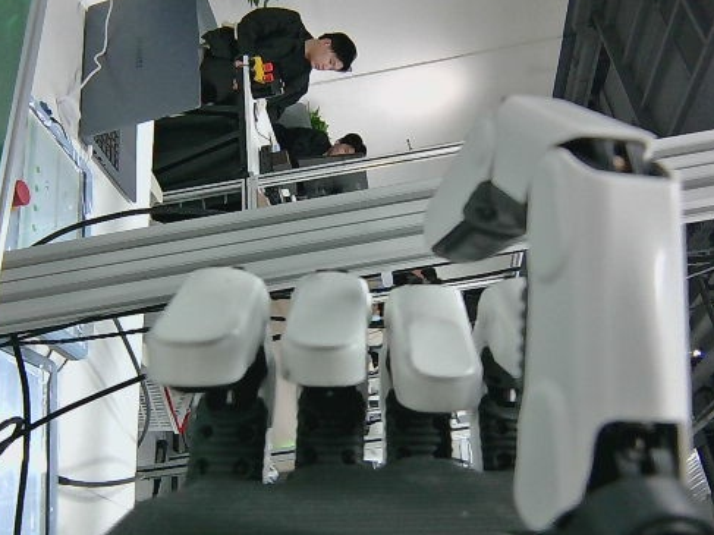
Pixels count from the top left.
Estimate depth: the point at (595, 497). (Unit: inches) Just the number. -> 3.8
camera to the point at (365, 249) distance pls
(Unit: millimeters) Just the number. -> 506
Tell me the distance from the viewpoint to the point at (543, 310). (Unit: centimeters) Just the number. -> 10.7
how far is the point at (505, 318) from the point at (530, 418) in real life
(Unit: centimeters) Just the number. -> 7.9
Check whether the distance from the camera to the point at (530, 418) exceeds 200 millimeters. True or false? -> False.
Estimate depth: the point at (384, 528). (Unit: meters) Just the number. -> 0.105
